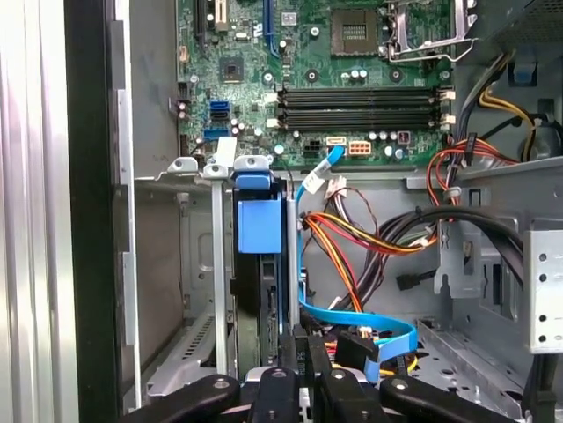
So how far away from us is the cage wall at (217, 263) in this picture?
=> Roughly 178 mm.
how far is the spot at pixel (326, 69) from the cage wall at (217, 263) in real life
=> Roughly 218 mm.
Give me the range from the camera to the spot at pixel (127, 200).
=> Roughly 166 mm.
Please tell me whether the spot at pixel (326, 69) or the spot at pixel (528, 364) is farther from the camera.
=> The spot at pixel (326, 69).
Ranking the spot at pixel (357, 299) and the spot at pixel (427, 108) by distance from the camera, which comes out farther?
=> The spot at pixel (427, 108).
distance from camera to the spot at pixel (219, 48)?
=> Roughly 311 mm.
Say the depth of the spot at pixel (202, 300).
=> Roughly 331 mm.
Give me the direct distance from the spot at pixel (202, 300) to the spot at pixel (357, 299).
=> Roughly 151 mm.
